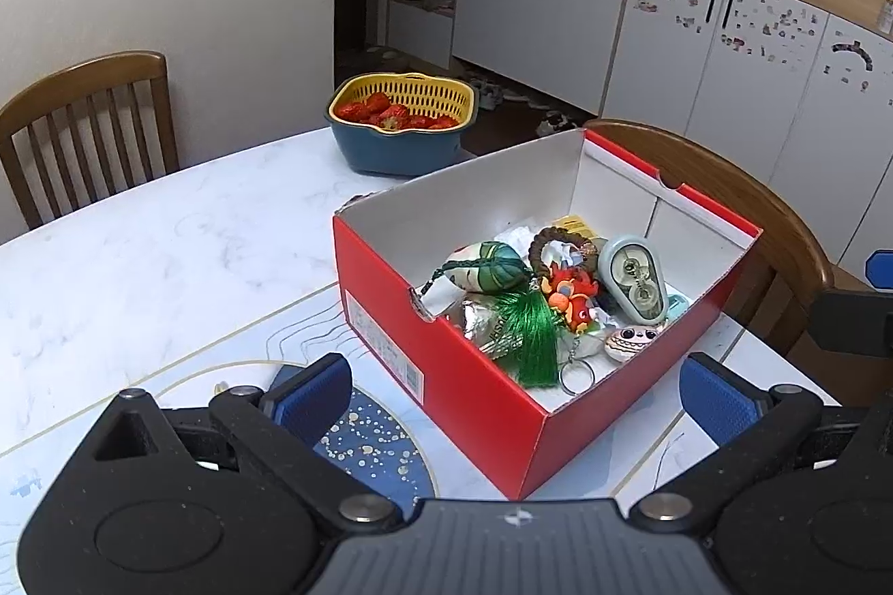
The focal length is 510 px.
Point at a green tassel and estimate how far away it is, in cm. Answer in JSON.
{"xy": [527, 317], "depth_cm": 37.3}
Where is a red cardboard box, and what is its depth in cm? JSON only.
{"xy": [395, 234], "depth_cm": 40.0}
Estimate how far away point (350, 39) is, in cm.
304.3
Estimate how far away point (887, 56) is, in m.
1.350
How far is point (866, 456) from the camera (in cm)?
6.1
